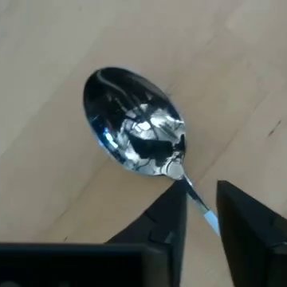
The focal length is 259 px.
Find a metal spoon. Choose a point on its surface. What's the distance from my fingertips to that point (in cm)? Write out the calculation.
Where the fingertips would meet: pixel (193, 191), depth ≈ 11.0 cm
Metal spoon: pixel (135, 131), depth ≈ 10.6 cm
Ahead = object depth - fingertip depth = 10.6 - 11.0 = -0.4 cm
Right of the fingertips ≈ -2.4 cm
Down from the fingertips ≈ -2.5 cm
Distance = √(ahead² + right² + down²) = √((-0.4)² + (-2.4)² + (-2.5)²) = 3.5 cm
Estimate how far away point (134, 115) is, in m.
0.105
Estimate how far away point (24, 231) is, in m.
0.118
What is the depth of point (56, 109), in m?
0.120
